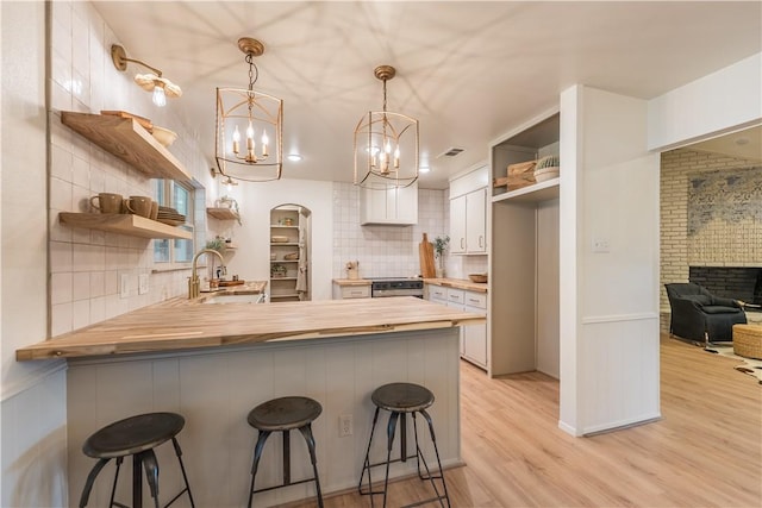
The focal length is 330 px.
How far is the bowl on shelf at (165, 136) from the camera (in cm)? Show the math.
Edges: (152, 128), (175, 140)
True size ≈ 14.2 cm
Size in pixels = sqrt((175 - 152)^2 + (140 - 128)^2) = 26 px
Depth = focal length * true size / size in pixels = 330 * 14.2 / 26 = 180.2 cm
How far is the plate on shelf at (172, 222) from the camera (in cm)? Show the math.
Edges: (156, 219), (185, 223)
True size ≈ 16.5 cm
Size in pixels = sqrt((185 - 156)^2 + (223 - 219)^2) = 29 px
Depth = focal length * true size / size in pixels = 330 * 16.5 / 29 = 187.8 cm
